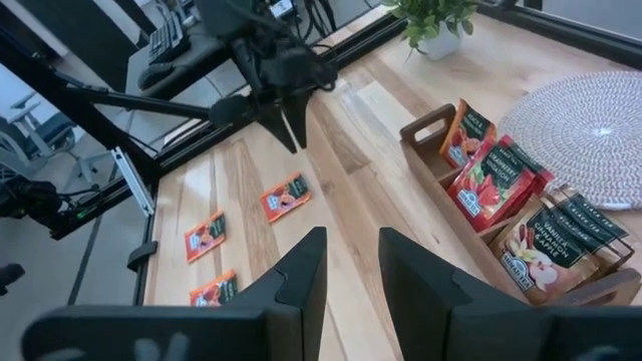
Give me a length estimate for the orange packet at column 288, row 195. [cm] 7.6cm
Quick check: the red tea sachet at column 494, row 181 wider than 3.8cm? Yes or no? yes
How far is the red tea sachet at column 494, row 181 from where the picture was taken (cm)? 29.8cm
